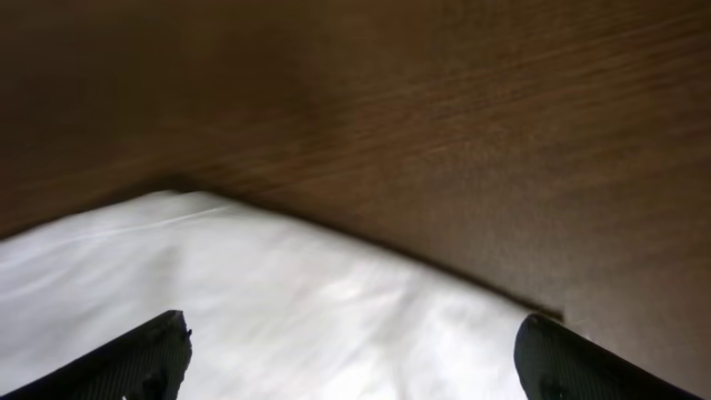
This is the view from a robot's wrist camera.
Input: Tell me the sideways offset of the white cloth at x=278, y=290 relative to the end effector. Measure in mm. Reply in plain English.
Output: The left/right displacement of the white cloth at x=278, y=290 relative to the tool tip is 38 mm to the left.
